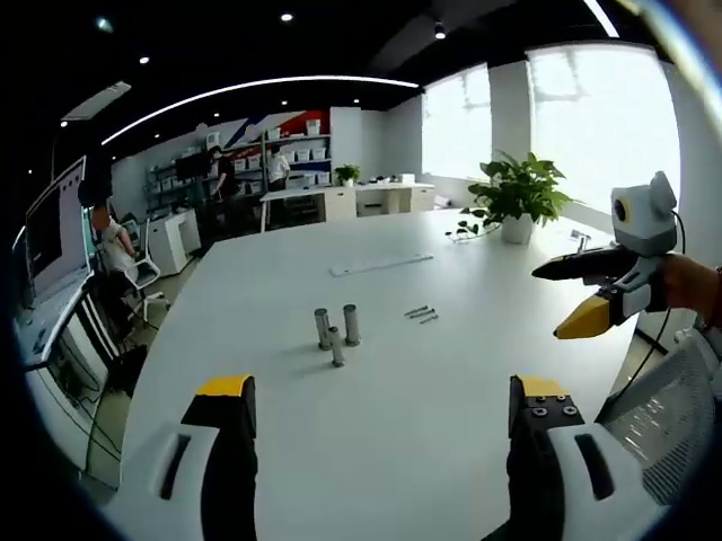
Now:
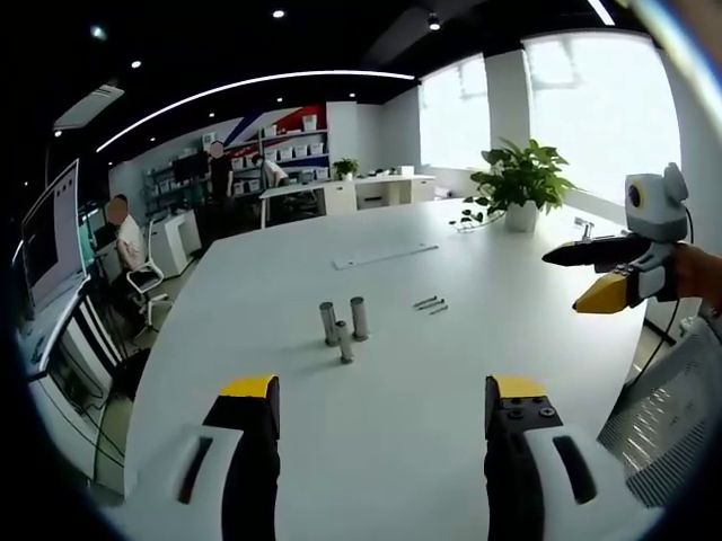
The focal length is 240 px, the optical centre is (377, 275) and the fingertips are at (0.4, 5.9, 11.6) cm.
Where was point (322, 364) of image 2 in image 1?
[314, 367]
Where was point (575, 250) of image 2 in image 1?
[564, 265]
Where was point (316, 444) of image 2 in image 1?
[307, 442]
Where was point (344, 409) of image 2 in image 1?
[335, 410]
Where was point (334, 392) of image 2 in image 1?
[325, 394]
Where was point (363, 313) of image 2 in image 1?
[355, 320]
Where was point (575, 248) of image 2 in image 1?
[563, 263]
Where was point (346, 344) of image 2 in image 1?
[337, 349]
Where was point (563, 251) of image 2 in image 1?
[552, 266]
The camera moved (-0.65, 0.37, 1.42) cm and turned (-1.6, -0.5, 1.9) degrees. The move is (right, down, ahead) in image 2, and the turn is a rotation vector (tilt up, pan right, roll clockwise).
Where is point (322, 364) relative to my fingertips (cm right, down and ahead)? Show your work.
Same point in image 1: (314, 367)
Lens distortion: small
Without the rotation = (314, 367) rotated by (1.6, 0.5, -1.9) degrees = (320, 361)
Parallax in y = 361 - 364 = -3 px, too small to triangulate
Depth ≈ 30.1 cm
Right of the camera ≈ -7.4 cm
Down from the camera ≈ 12.1 cm
From the fingertips = (right, down, depth) - fingertips = (-7.4, 12.1, 30.1) - (0.4, 5.9, 11.6) = (-7.8, 6.2, 18.5) cm
Would the fingertips close on that exact spot? no
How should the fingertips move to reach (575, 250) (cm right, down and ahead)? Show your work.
Same point in image 1: (564, 265)
Lens distortion: too large to triangulate
Depth ≈ 20.4 cm
Right of the camera ≈ 22.8 cm
Down from the camera ≈ -2.8 cm
From the fingertips = (right, down, depth) - fingertips = (22.8, -2.8, 20.4) - (0.4, 5.9, 11.6) = (22.4, -8.7, 8.8) cm
Would the fingertips close on that exact spot? no
